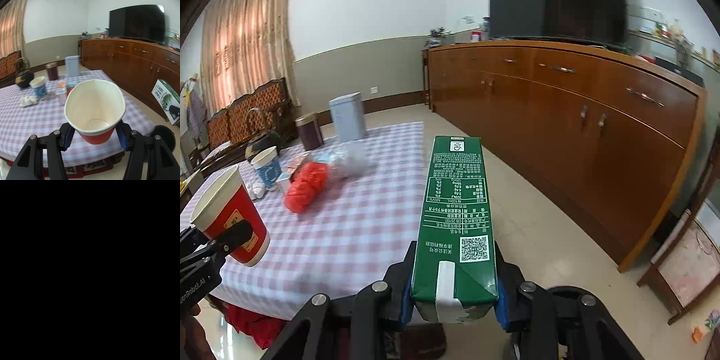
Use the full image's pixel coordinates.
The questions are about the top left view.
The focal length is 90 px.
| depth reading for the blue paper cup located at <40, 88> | 29.6 centimeters |
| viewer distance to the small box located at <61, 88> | 30.0 centimeters |
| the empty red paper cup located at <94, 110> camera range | 13.0 centimeters |
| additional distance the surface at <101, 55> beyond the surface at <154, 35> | 77.6 centimeters |
